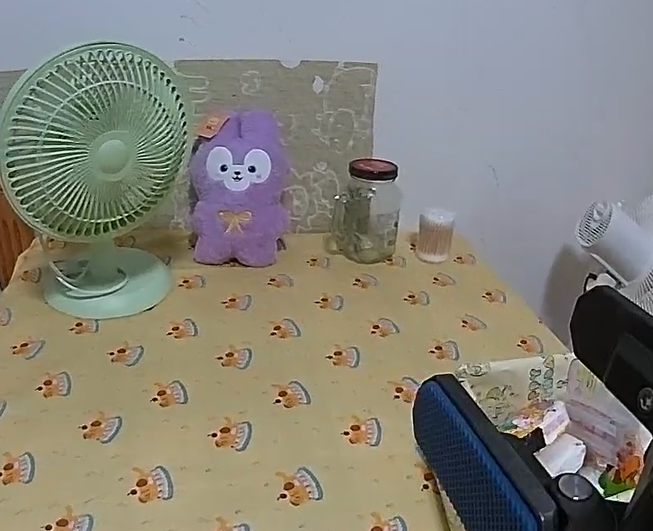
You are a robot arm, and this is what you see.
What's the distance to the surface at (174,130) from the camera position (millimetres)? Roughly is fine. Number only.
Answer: 518
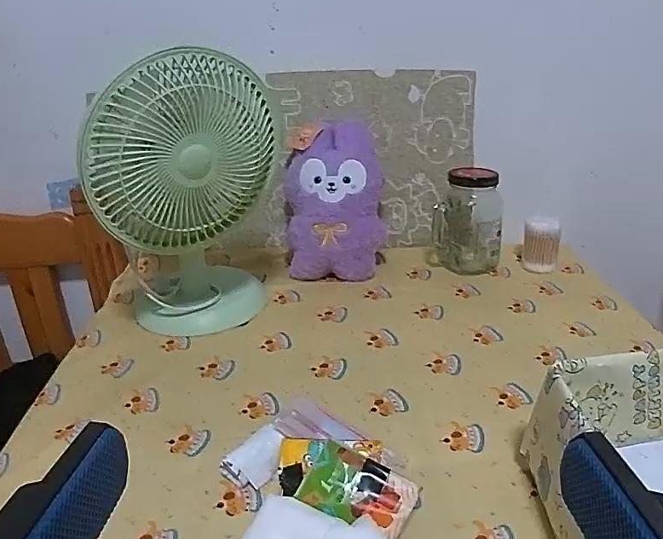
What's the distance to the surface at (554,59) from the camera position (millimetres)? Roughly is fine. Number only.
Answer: 734
